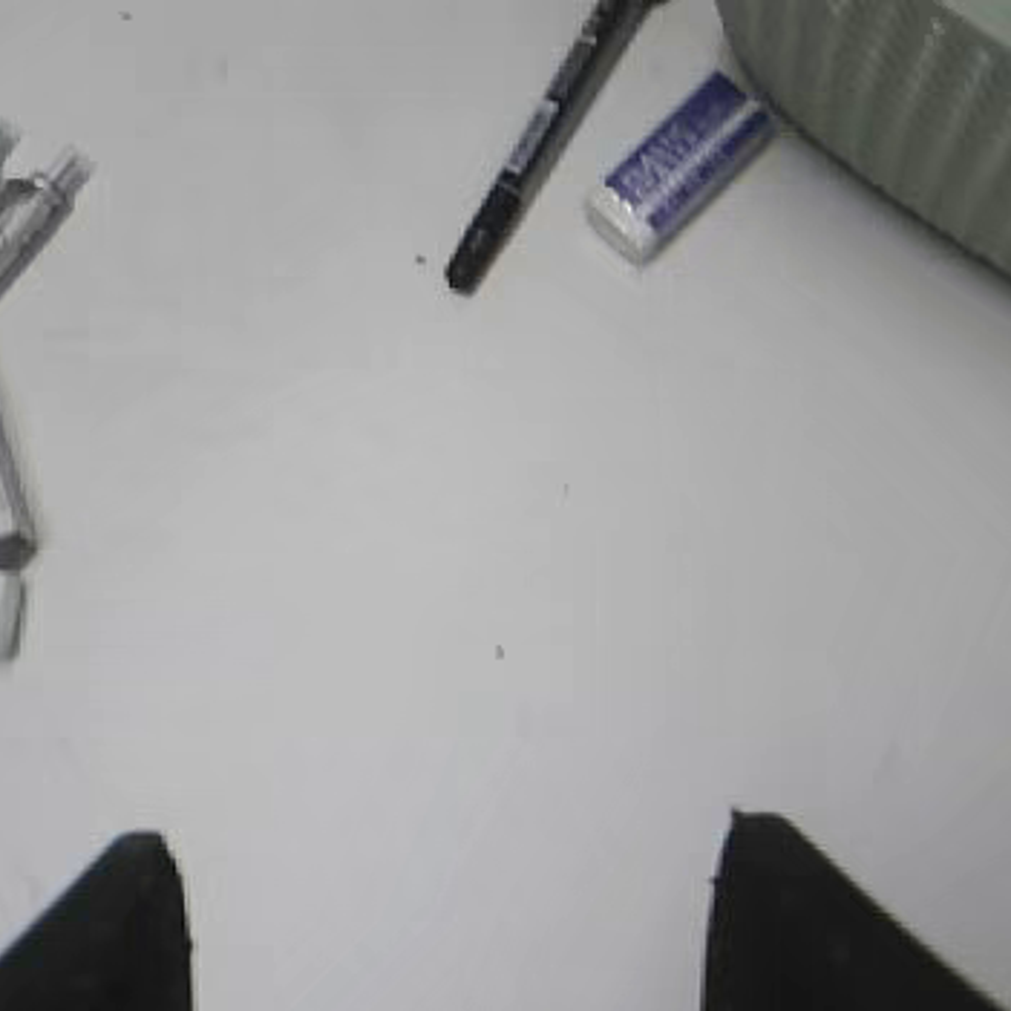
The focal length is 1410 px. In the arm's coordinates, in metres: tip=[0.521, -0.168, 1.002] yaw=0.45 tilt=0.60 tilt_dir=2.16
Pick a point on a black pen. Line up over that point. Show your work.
Black pen: at (519, 188)
Where the gripper would land: (520, 892)
Error right in the picture ≈ 0.003 m
Error up in the picture ≈ 0.176 m
Picture right, in the arm's axes = (cos(yaw), sin(yaw)) = (cos(0.45), sin(0.45)) = (0.900, 0.435)
Picture up, in the arm's axes = (-sin(yaw), cos(yaw)) = (-0.435, 0.900)
Move = error right × picture right + error up × picture up = 0.003 × (0.900, 0.435) + 0.176 × (-0.435, 0.900) = (-0.074, 0.160) m
New position = tip + move = (0.521, -0.168) + (-0.074, 0.160) = (0.447, -0.008) m
Length of the move = √((-0.074)² + 0.160²) = 0.176 m
Lined up to begin with (within 0.02 m)? 0.176 ≥ 0.02, so no
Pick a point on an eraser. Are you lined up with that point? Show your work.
Eraser: at (710, 136)
Where the gripper would land: (520, 892)
Error right in the picture ≈ 0.051 m
Error up in the picture ≈ 0.186 m
Picture right, in the arm's axes = (cos(yaw), sin(yaw)) = (cos(0.45), sin(0.45)) = (0.900, 0.435)
Picture up, in the arm's axes = (-sin(yaw), cos(yaw)) = (-0.435, 0.900)
Move = error right × picture right + error up × picture up = 0.051 × (0.900, 0.435) + 0.186 × (-0.435, 0.900) = (-0.035, 0.190) m
New position = tip + move = (0.521, -0.168) + (-0.035, 0.190) = (0.486, 0.022) m
Length of the move = √((-0.035)² + 0.190²) = 0.193 m
Lined up (within 0.02 m)? 0.193 ≥ 0.02, so no
